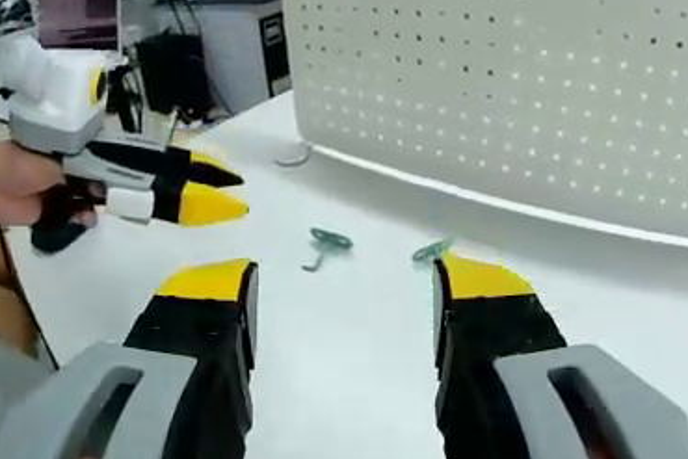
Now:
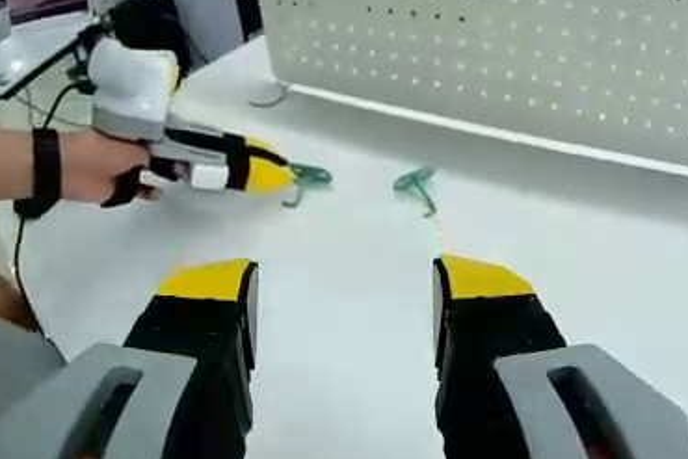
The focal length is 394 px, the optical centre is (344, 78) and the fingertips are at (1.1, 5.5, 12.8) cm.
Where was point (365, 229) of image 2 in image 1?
[381, 295]
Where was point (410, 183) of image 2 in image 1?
[428, 254]
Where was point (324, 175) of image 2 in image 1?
[345, 242]
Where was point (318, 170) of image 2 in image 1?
[340, 236]
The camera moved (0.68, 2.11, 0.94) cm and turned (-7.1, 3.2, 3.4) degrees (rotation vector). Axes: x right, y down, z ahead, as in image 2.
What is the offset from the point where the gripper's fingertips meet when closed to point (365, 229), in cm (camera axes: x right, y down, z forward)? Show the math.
In image 1: (381, 295)
Lens distortion: too large to triangulate
Depth by eye ~ 30.9 cm
Right of the camera ~ 1.7 cm
Down from the camera ~ 12.5 cm
Offset = (right, down, depth) - fingertips = (1.7, 12.5, 30.9) - (1.1, 5.5, 12.8) = (0.6, 7.0, 18.1) cm
If I closed now, would that point be between the fingertips? no
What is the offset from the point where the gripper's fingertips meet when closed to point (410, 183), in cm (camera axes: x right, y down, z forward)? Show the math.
In image 1: (428, 254)
Lens distortion: too large to triangulate
Depth by eye ~ 34.1 cm
Right of the camera ~ 5.9 cm
Down from the camera ~ 9.4 cm
Offset = (right, down, depth) - fingertips = (5.9, 9.4, 34.1) - (1.1, 5.5, 12.8) = (4.8, 3.9, 21.3) cm
If I closed now, would that point be between the fingertips? no
